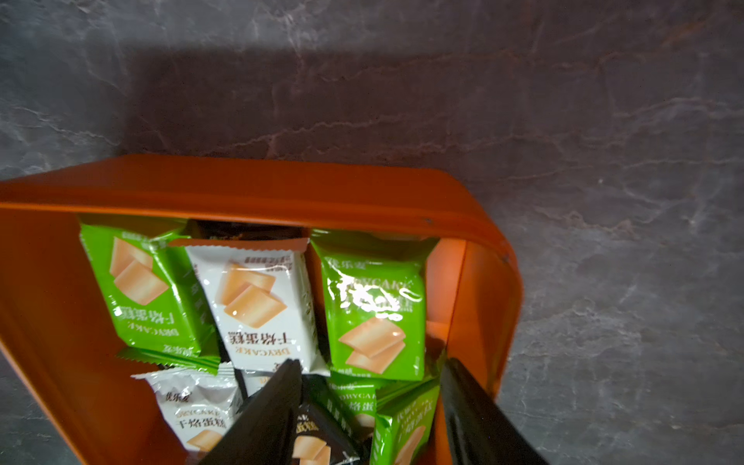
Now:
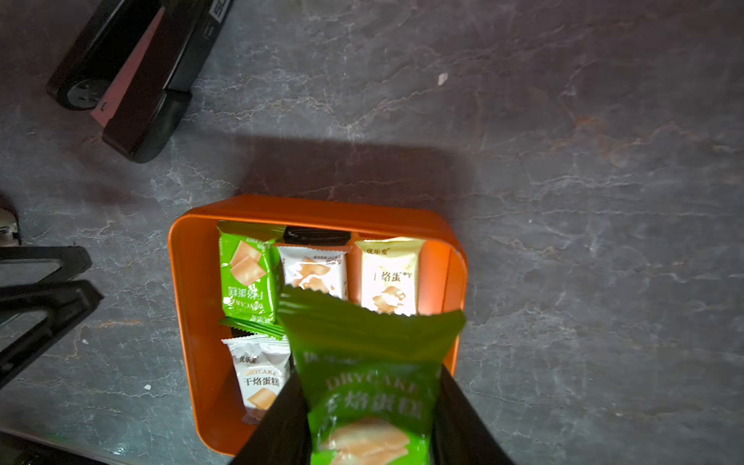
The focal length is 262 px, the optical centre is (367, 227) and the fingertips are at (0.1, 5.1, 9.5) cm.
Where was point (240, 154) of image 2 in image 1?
[106, 82]
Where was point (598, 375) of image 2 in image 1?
[660, 386]
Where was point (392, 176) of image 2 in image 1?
[373, 112]
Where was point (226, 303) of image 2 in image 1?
[120, 326]
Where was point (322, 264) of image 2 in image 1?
[260, 272]
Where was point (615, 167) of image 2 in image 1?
out of view
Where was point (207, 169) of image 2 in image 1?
[58, 113]
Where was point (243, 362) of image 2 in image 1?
[171, 401]
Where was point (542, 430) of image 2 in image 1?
[573, 444]
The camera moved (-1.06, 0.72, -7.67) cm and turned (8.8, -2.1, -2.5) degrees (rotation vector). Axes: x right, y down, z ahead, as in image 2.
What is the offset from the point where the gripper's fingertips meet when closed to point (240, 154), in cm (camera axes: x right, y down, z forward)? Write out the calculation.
In image 1: (106, 82)
Lens distortion: small
With the camera's turn undone = (106, 82) rotated by (-8.8, 2.1, 2.5) degrees = (146, 125)
Disparity in x = 146 - 240 = -94 px
Pixels from centre = 146 - 367 = -221 px
Depth = (focal length × move right - pixels from centre × move ahead) / disparity = (262 × (-1.06) - (-221) × (-7.67)) / (-94) = (-277.72 - 1695.07) / (-94) = -1972.79 / (-94) = 21.0 cm
Right of the camera ≈ -10.2 cm
Down from the camera ≈ -5.5 cm
Offset = (right, down, depth) - fingertips = (-10.2, -5.5, 21.0) - (0.1, 5.1, 9.5) = (-10.3, -10.6, 11.5) cm
Would closing now pinch that exact spot? no
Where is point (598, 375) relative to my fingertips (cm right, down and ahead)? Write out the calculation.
In image 1: (660, 386)
Lens distortion: small
With the camera's turn undone = (660, 386) rotated by (-8.8, 2.1, 2.5) degrees = (712, 473)
Disparity in x = 712 - 598 = 114 px
Pixels from centre = 712 - 367 = 345 px
Depth = (focal length × move right - pixels from centre × move ahead) / disparity = (262 × (-1.06) - 345 × (-7.67)) / 114 = (-277.72 - (-2646.15)) / 114 = 2368.43 / 114 = 20.8 cm
Right of the camera ≈ 18.5 cm
Down from the camera ≈ 11.0 cm
Offset = (right, down, depth) - fingertips = (18.5, 11.0, 20.8) - (0.1, 5.1, 9.5) = (18.4, 5.9, 11.3) cm
Would closing now pinch that exact spot? no
